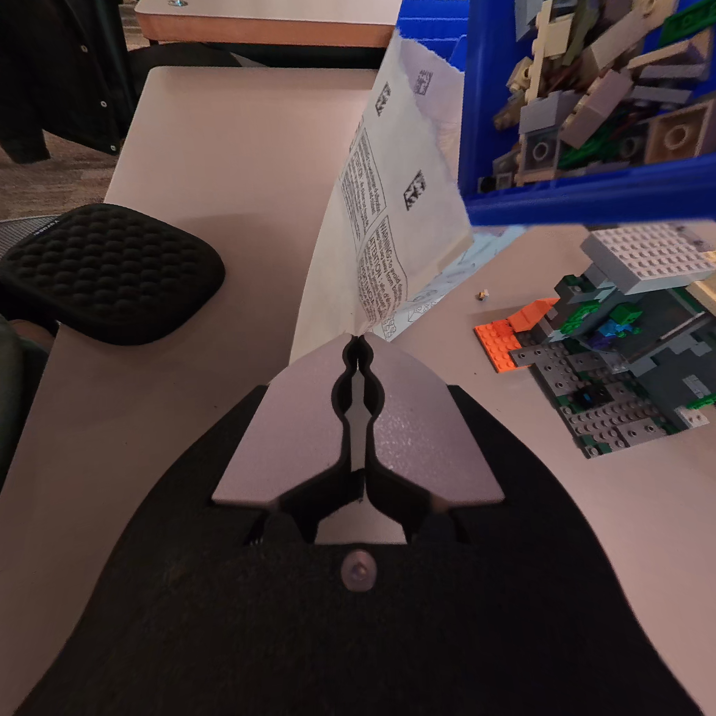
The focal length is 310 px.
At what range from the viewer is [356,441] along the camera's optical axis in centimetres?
22.0

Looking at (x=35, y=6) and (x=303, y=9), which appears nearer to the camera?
(x=303, y=9)

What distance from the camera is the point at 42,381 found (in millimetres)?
227

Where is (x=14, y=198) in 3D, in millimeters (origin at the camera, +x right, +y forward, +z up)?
(-1598, 1426, 745)

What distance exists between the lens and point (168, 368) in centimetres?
23.9

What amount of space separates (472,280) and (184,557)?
1.053ft

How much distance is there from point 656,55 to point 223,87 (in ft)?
2.208

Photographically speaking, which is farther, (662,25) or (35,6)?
(35,6)

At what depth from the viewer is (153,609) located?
46 millimetres

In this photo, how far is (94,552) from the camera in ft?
0.576

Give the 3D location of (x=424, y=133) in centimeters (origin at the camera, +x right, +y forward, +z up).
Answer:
(2.3, 10.3, 7.7)

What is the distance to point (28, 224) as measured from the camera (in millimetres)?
362

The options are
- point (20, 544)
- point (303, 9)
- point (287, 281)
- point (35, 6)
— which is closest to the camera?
point (20, 544)

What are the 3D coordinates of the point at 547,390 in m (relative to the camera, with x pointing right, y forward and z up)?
(0.156, 0.250, -0.026)

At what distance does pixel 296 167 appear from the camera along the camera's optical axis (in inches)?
15.90

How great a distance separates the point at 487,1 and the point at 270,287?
236 mm

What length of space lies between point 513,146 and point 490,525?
91 millimetres

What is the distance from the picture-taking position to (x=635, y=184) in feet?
0.172

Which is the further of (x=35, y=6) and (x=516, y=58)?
(x=35, y=6)

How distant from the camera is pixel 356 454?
0.214m

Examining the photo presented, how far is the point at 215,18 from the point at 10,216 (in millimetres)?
1549

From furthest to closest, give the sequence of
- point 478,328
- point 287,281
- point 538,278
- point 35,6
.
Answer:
point 35,6, point 538,278, point 287,281, point 478,328

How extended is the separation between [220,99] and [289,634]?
67.7 centimetres
